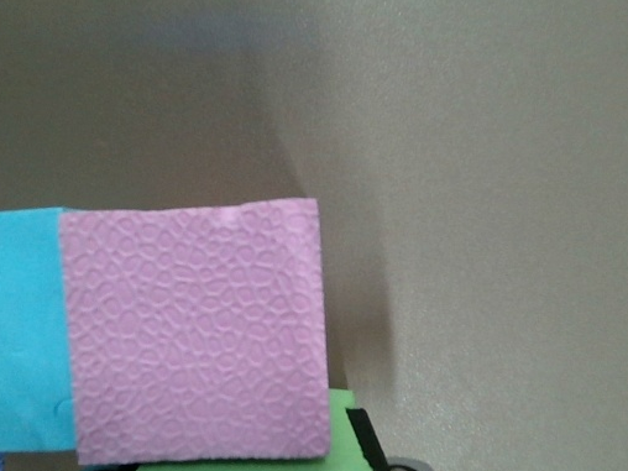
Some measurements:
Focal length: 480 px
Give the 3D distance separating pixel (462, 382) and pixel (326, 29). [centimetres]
13.5 centimetres
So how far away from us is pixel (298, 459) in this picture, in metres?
0.114 metres
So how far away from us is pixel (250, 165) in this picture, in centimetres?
17.1 centimetres
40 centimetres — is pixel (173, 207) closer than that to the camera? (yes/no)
yes
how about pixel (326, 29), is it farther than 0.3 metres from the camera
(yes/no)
no
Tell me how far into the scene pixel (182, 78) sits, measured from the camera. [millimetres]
171 millimetres
